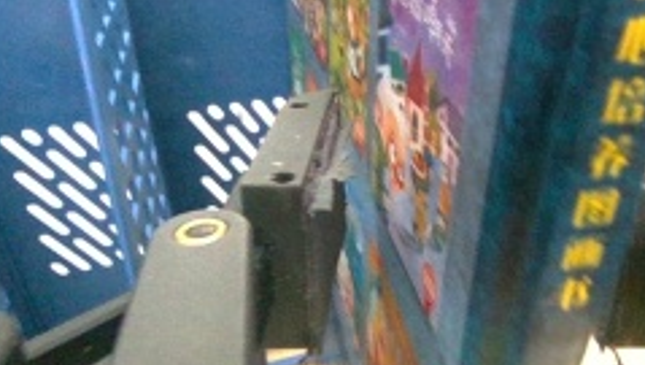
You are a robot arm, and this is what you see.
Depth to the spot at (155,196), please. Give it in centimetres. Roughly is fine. around 26 cm
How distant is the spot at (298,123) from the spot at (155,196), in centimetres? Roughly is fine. around 17 cm
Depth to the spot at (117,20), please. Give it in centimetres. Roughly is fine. around 23 cm
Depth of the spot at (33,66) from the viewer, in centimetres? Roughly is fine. around 27 cm
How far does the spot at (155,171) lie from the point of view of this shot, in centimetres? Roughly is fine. around 27 cm
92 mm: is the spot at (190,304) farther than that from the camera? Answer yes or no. no
